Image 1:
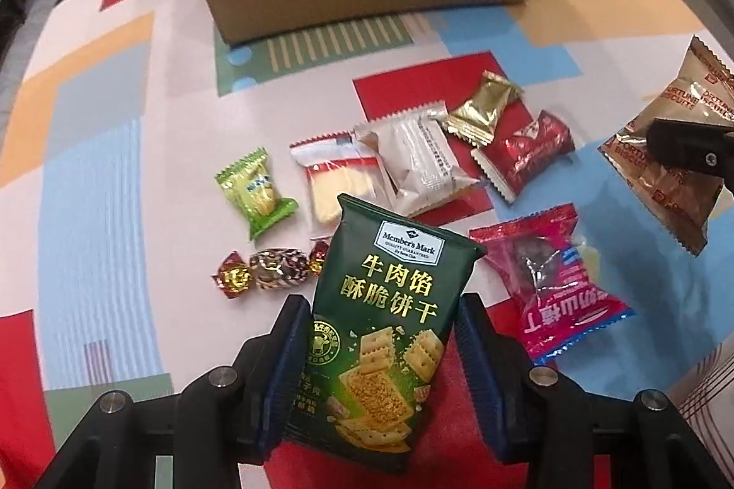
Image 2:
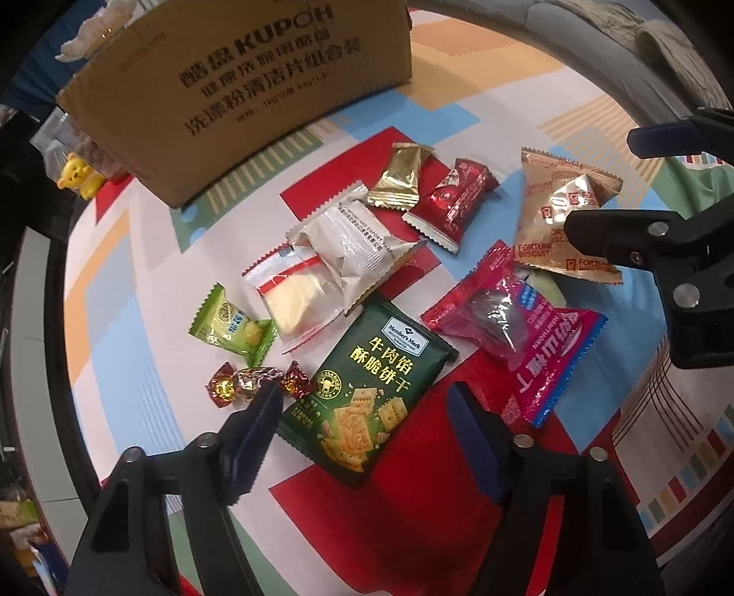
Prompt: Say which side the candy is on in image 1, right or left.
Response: Left.

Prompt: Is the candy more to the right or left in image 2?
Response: Right.

